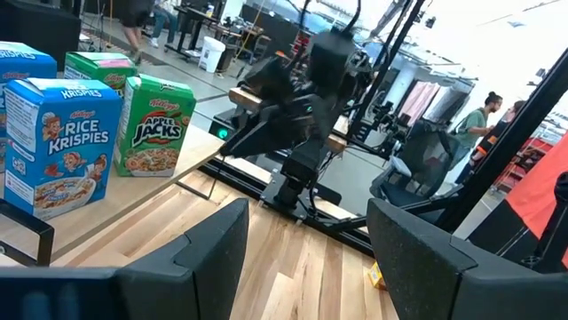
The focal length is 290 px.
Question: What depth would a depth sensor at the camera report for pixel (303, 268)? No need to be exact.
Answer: Roughly 60cm

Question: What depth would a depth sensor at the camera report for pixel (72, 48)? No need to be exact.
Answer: Roughly 293cm

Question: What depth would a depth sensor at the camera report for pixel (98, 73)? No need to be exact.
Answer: Roughly 34cm

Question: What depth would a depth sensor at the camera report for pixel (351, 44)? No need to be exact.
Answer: Roughly 41cm

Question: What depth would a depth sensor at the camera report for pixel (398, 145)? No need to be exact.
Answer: Roughly 163cm

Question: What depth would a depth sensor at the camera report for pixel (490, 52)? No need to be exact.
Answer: Roughly 434cm

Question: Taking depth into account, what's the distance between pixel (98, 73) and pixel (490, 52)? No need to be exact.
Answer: Roughly 544cm

